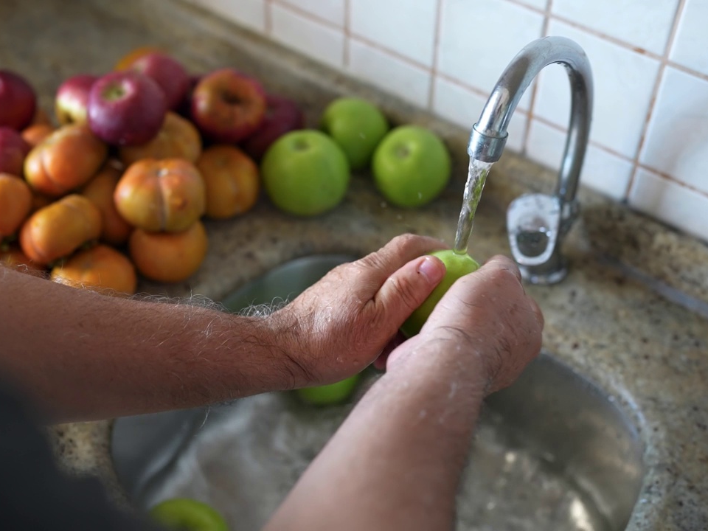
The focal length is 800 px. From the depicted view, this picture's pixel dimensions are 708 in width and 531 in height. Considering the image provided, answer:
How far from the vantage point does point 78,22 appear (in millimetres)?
1460

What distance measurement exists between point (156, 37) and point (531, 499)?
0.98 meters

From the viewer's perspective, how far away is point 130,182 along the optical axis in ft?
3.29

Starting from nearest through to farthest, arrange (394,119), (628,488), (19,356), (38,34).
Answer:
(19,356)
(628,488)
(394,119)
(38,34)

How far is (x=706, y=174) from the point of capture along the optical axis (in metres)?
0.95

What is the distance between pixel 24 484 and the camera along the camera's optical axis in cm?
45

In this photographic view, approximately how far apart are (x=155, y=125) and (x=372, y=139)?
0.31 m

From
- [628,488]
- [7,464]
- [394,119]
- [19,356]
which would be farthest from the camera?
[394,119]

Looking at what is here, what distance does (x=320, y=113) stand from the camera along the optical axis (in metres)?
1.28

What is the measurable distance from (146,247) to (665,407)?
65 cm

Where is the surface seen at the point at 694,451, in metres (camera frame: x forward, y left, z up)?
(0.87, -0.36, -0.20)

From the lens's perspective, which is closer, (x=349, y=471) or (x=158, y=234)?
(x=349, y=471)

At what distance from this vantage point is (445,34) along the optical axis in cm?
109

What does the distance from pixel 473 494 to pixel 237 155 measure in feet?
1.84

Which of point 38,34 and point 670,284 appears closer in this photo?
point 670,284

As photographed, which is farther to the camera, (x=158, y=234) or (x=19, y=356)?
(x=158, y=234)

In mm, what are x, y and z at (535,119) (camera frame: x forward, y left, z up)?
(1073, -239, 192)

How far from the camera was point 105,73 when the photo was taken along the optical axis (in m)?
1.36

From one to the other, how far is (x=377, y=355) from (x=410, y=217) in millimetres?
376

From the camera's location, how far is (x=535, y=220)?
1010mm

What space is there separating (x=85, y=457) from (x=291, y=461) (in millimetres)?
301

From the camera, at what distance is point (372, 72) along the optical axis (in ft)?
4.01

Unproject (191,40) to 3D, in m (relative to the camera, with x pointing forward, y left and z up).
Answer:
(1.38, 0.28, 0.39)
